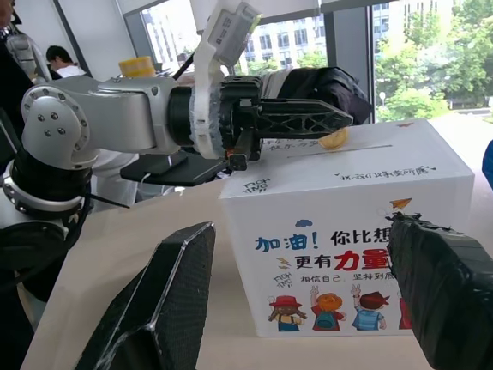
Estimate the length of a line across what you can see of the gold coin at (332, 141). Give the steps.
Physical size ≈ 2.4 cm
Edge pixels: (322, 147), (348, 135)
Size in pixels = √((348 - 322)² + (147 - 135)²) = 29 px
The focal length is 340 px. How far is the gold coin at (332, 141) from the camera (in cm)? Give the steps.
Distance from the camera = focal length · physical size / size in pixels = 340 · 2.4 / 29 = 28.1 cm
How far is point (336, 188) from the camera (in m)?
0.21
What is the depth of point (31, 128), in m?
0.27
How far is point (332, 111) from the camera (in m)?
0.25
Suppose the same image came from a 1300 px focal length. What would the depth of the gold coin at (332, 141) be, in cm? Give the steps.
Distance from the camera = focal length · physical size / size in pixels = 1300 · 2.4 / 29 = 107.6 cm
